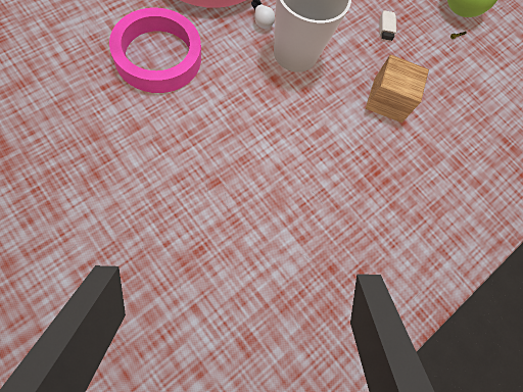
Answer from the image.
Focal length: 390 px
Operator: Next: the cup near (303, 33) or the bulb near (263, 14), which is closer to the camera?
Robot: The cup.
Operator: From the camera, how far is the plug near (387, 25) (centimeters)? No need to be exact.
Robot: 51 cm.
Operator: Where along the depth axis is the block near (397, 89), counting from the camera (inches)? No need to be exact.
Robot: 17 in.
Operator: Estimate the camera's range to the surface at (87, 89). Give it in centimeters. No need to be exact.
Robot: 44 cm.
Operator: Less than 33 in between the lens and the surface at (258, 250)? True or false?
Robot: True.
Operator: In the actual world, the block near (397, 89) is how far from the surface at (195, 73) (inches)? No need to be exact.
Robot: 9 in.
